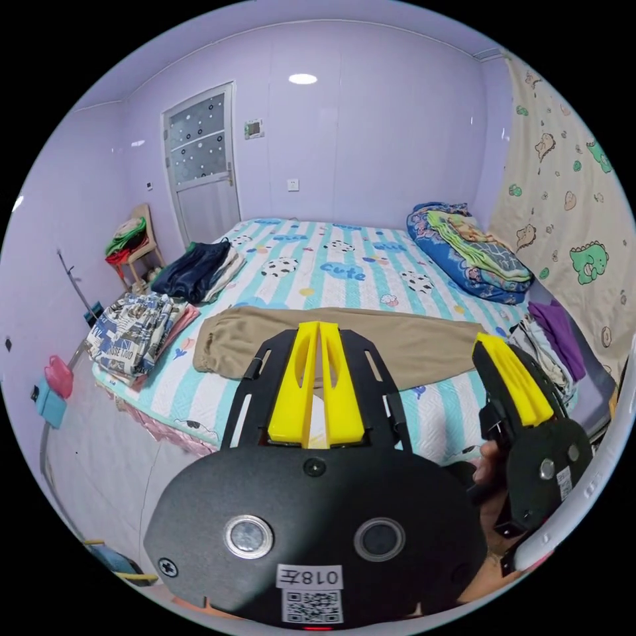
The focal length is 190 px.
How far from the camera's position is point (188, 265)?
744 millimetres

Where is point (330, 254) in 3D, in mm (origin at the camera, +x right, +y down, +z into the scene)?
(67, -418, 1073)

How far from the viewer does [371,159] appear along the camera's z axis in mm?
1168

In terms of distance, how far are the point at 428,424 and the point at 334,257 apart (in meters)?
0.934

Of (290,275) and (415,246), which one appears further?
(415,246)

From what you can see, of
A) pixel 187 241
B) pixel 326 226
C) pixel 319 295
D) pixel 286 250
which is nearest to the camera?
pixel 319 295

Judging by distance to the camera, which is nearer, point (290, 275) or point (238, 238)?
point (290, 275)

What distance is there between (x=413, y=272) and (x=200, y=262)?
112.0 centimetres

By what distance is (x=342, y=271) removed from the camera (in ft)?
3.028

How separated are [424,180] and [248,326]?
6.033 ft

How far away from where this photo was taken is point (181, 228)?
1.716 m

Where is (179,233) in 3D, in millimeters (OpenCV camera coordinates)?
(-1715, -1103, 1737)

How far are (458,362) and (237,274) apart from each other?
1.035 m

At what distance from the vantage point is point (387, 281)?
2.864 ft

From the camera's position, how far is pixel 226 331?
20.76 inches

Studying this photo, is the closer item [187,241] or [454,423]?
[454,423]

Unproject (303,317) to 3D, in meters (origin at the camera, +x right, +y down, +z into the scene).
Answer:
(-0.056, -0.023, 0.622)

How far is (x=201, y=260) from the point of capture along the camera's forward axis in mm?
767

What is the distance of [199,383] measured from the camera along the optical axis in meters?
0.450

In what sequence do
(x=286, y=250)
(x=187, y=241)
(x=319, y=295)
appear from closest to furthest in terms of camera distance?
(x=319, y=295)
(x=286, y=250)
(x=187, y=241)

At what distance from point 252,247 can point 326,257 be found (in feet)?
1.656

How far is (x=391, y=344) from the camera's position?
58.5 cm

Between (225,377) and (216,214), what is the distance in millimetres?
1961
